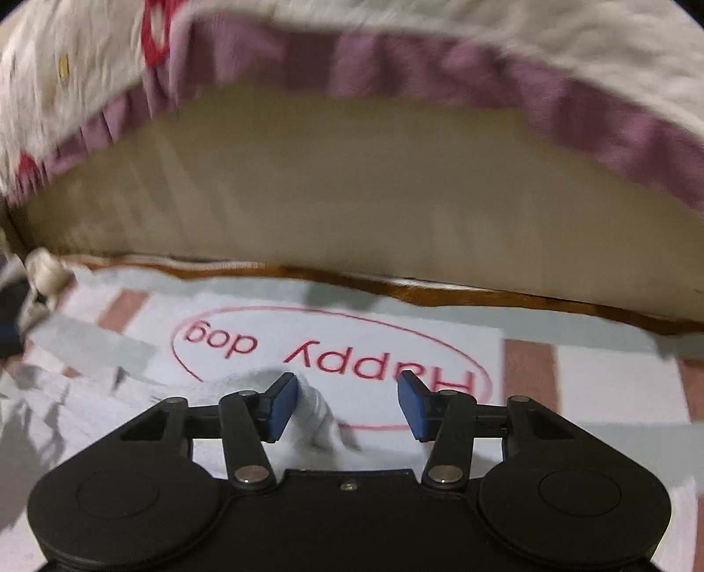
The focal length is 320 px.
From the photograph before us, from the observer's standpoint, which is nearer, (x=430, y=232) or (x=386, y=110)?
(x=386, y=110)

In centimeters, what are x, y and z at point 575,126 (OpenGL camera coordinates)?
(13.8, 10.9, -14.1)

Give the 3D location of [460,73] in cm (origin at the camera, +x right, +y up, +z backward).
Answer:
(6.7, 13.8, -15.2)

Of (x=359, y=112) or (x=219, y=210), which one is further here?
(x=219, y=210)

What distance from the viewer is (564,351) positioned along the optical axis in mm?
213

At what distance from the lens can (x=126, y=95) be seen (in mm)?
216

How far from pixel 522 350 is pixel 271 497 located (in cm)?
22.4

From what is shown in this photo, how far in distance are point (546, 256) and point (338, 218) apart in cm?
17.7

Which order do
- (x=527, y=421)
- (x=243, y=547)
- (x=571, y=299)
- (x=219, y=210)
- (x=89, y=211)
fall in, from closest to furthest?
(x=243, y=547), (x=527, y=421), (x=571, y=299), (x=219, y=210), (x=89, y=211)

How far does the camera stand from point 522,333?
0.762 ft

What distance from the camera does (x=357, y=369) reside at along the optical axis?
9.11 inches

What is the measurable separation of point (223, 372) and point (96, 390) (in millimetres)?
134

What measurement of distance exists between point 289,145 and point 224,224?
0.125 metres

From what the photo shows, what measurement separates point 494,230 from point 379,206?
0.094 meters

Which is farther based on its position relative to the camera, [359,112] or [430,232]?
[430,232]

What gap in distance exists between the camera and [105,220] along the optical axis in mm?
384

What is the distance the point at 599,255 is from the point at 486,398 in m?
0.154

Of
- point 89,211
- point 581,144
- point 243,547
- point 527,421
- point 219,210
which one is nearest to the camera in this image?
point 243,547

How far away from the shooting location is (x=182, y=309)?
1.012 feet

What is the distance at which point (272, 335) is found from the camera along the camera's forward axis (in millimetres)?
265

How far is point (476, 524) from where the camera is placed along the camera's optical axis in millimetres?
44

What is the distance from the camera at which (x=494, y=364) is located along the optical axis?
21.9 cm

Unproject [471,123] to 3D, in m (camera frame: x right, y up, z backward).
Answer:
(0.081, 0.120, -0.181)
